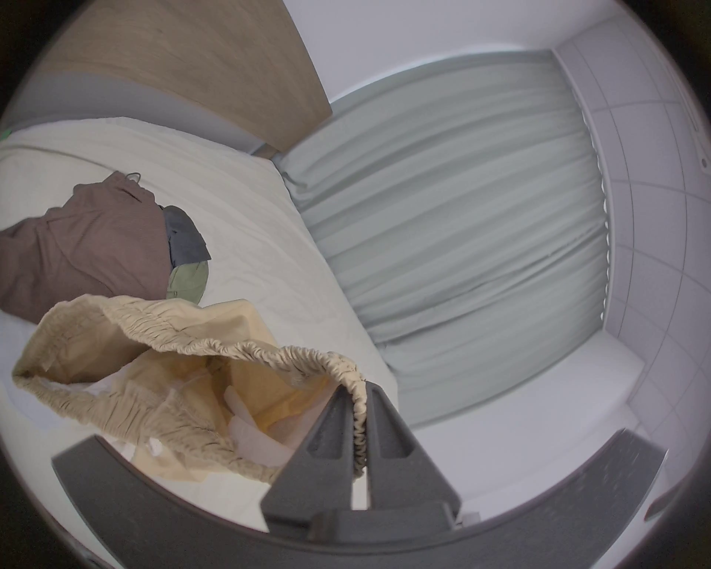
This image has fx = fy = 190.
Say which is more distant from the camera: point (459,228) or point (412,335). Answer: That's point (412,335).
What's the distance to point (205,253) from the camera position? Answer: About 364 millimeters.
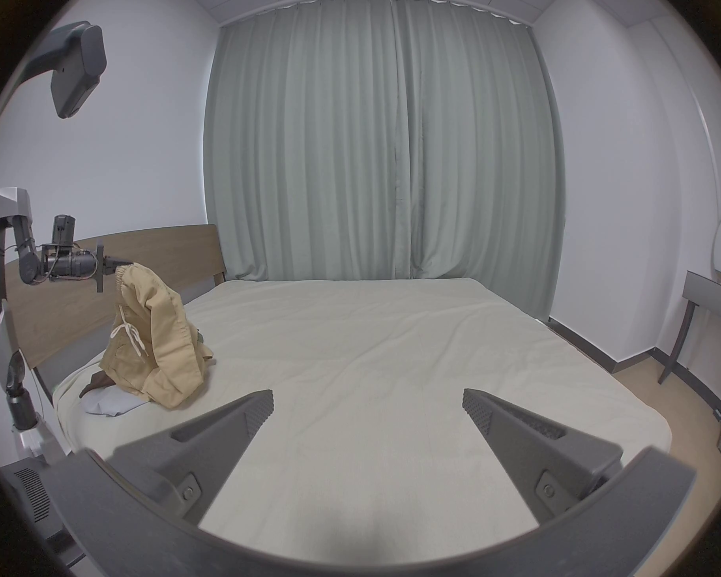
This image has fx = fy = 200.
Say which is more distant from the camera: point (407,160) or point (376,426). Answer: That's point (407,160).
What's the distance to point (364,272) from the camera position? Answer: About 1511 millimeters.
